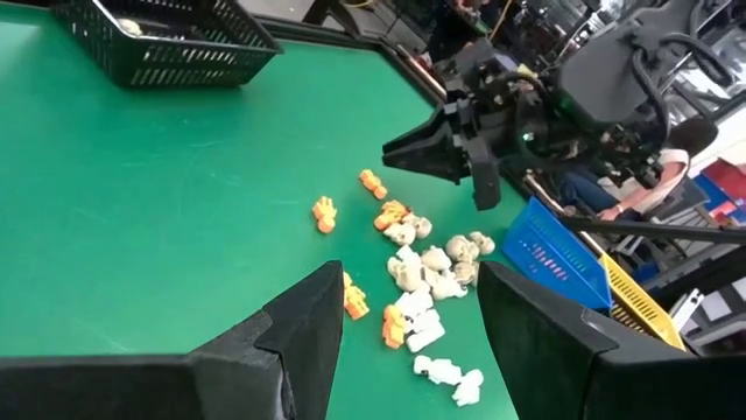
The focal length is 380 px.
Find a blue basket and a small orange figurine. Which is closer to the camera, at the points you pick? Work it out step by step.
Blue basket: at (553, 258), depth ≈ 46.2 cm
Small orange figurine: at (392, 314), depth ≈ 27.4 cm
Comparison: 27.4 < 46.2
Answer: small orange figurine
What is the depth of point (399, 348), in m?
0.271
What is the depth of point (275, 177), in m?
0.314
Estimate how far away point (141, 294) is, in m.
0.188
